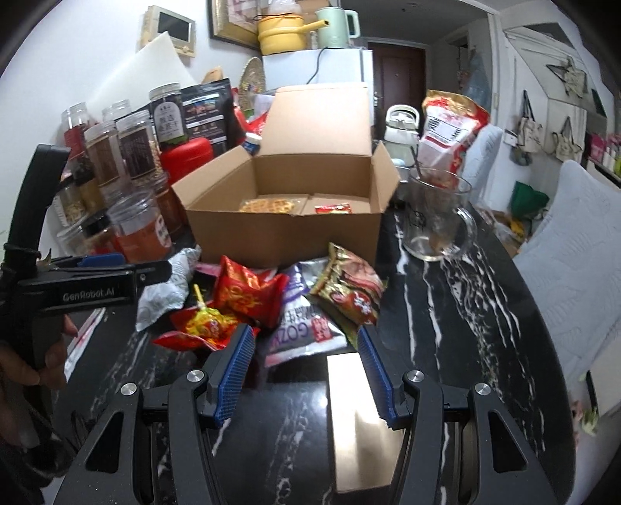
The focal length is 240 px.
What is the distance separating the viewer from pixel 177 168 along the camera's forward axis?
33.7 cm

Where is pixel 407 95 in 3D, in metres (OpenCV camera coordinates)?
(1.577, -2.631, 2.768)

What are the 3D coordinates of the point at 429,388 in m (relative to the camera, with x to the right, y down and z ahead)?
(0.044, 0.044, 0.069)

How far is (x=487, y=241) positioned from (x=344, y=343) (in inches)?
13.42

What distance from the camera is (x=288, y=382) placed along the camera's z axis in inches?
7.39

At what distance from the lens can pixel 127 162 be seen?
271mm

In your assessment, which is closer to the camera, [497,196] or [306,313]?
[306,313]

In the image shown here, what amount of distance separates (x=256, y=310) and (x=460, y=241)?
29.3cm

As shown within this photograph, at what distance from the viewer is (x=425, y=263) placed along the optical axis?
0.293 meters

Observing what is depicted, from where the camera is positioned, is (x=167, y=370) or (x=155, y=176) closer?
(x=167, y=370)

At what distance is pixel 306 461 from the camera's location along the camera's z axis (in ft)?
0.436

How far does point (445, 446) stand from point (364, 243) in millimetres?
214

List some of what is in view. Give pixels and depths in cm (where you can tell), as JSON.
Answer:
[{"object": "open cardboard box", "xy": [287, 233], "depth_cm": 25.2}, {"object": "glass mug", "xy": [434, 217]}, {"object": "purple packet", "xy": [302, 326], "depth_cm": 18.9}, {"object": "light chair", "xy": [574, 248]}, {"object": "large snack bag", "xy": [450, 128], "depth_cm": 32.1}, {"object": "red packet", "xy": [244, 295], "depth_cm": 20.1}]

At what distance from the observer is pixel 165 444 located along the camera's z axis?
0.134m

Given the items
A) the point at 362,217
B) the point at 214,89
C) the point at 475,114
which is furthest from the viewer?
the point at 214,89

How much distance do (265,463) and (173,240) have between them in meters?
0.371

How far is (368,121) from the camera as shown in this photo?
1.358 ft

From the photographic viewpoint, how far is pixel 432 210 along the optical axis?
244 millimetres
